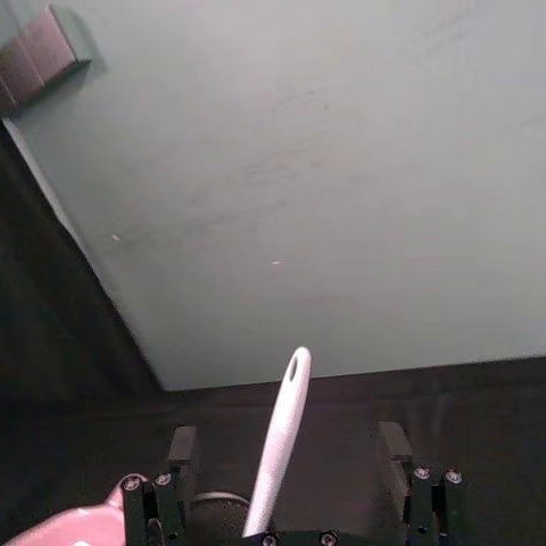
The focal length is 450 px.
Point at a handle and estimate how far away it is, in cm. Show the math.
Location: (295, 386)
Opposite edges: (266, 440), (292, 447)
Size in the image = √((292 − 266)² + (447 − 440)²) = 27 px
Physical size ≈ 1.2 cm
Distance = focal length × physical size ÷ size in the image = 450 × 1.2 ÷ 27 = 20.0 cm
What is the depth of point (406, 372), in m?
0.417
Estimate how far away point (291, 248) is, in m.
0.780
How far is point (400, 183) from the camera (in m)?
0.661
